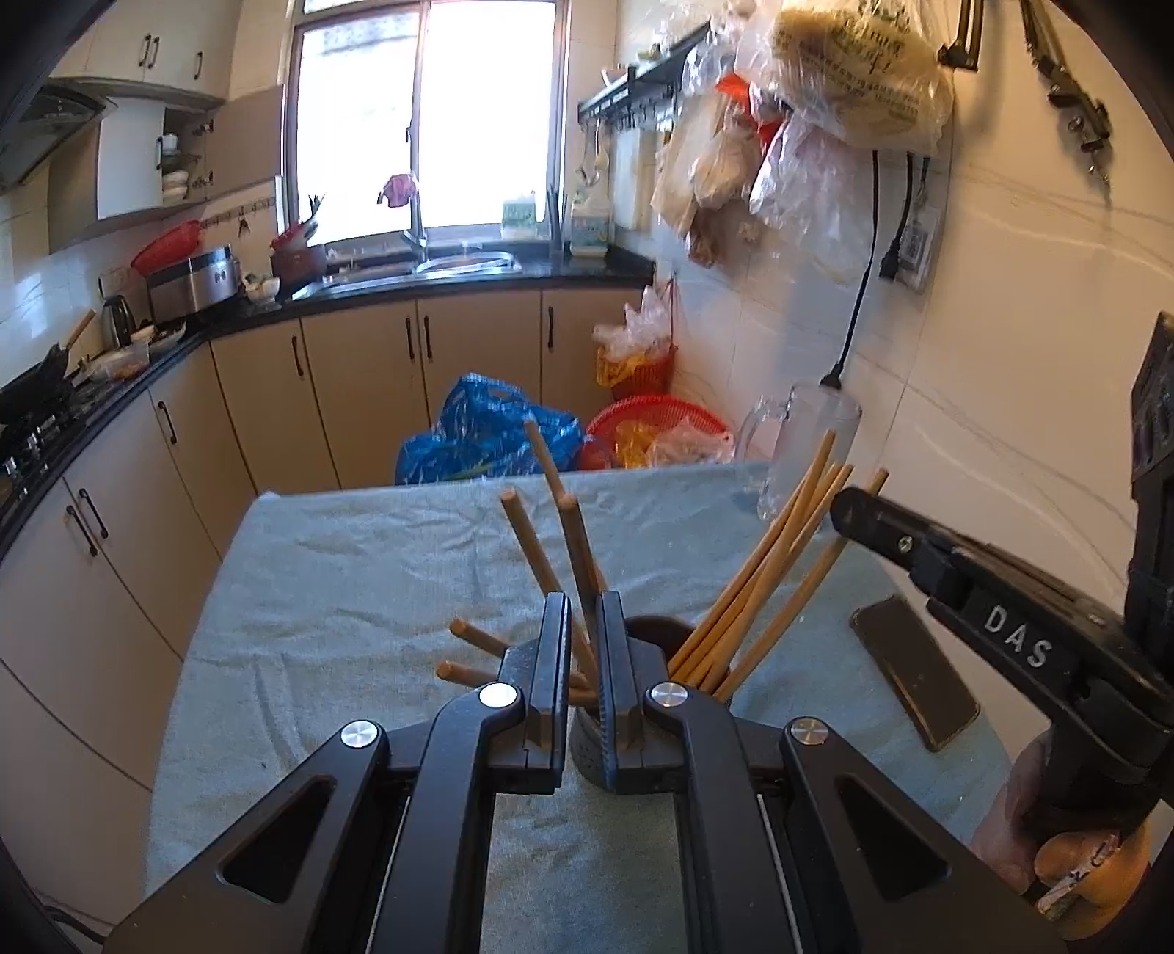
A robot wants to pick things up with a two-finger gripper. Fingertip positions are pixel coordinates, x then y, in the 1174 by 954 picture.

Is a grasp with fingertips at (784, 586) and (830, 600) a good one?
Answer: Yes

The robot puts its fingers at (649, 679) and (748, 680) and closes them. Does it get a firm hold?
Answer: No

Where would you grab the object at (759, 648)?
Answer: [[791, 572], [806, 613]]

